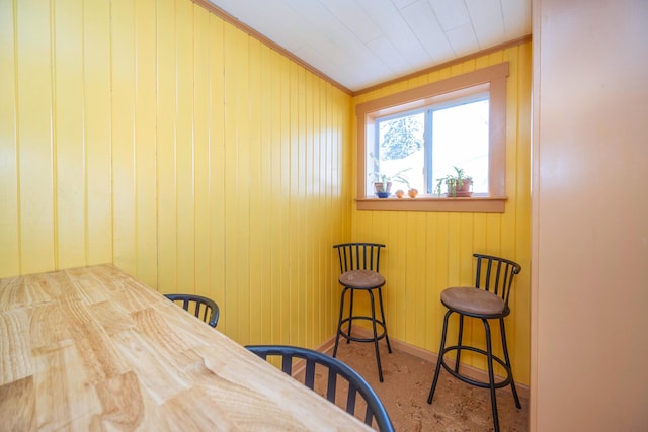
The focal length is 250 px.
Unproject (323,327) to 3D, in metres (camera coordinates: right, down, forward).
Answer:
(0.00, 1.00, 2.21)

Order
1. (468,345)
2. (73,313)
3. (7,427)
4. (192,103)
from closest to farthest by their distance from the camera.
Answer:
(7,427) < (73,313) < (192,103) < (468,345)

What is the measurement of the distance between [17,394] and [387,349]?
2.35m

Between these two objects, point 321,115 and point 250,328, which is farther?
point 321,115

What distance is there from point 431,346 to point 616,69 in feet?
6.64

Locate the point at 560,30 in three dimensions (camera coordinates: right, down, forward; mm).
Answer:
(984, -772, 1025)

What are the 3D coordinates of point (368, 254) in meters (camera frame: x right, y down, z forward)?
(0.43, 0.38, 2.42)

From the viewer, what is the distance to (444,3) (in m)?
1.40

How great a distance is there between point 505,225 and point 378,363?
138cm

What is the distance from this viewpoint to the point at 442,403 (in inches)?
64.0

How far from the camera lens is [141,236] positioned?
117 centimetres

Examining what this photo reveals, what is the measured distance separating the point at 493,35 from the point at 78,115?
2.39m

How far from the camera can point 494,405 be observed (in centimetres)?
139

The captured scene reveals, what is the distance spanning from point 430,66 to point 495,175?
3.38 ft

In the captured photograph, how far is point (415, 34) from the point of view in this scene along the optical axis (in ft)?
5.41

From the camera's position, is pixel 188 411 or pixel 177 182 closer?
pixel 188 411

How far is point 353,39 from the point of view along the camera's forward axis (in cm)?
170

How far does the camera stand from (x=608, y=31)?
3.11ft

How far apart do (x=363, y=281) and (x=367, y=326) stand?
79 cm

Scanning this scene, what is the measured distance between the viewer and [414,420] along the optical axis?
1493mm

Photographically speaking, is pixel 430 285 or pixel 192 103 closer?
pixel 192 103

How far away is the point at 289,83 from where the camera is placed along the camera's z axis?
6.15ft

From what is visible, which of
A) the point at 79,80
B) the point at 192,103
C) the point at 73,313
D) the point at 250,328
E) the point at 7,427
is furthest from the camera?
the point at 250,328
